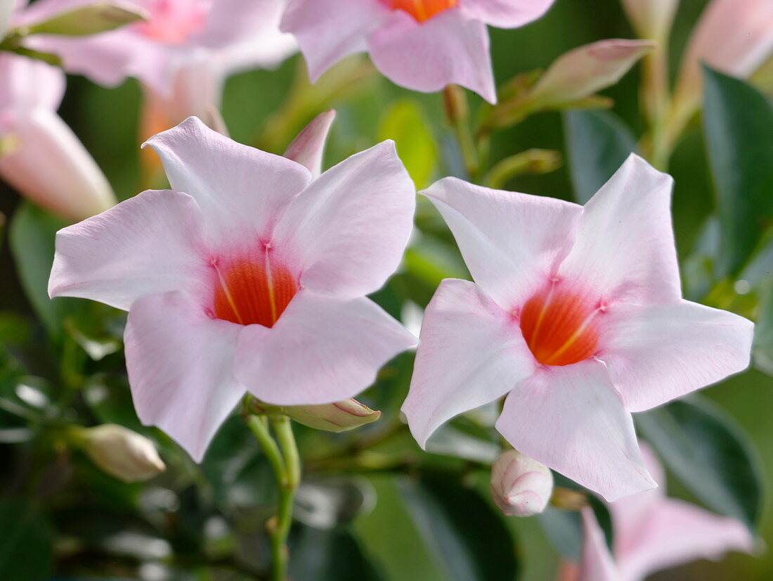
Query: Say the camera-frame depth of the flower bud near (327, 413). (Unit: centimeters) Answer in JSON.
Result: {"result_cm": 23.7}
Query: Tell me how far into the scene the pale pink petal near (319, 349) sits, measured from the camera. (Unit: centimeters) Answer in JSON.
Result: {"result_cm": 22.0}
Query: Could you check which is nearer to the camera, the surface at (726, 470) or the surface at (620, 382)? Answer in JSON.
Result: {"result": "surface at (620, 382)"}
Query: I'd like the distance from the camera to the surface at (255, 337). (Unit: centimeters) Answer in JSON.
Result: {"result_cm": 22.9}
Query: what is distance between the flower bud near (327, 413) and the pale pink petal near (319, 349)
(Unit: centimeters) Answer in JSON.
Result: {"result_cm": 2.3}
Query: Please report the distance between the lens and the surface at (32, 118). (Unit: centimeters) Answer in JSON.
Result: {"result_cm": 34.7}
